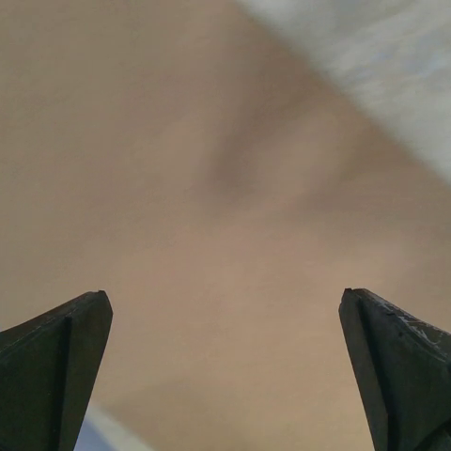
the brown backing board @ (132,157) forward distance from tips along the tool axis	0.098 metres.
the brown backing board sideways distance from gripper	Left 0.056 metres.
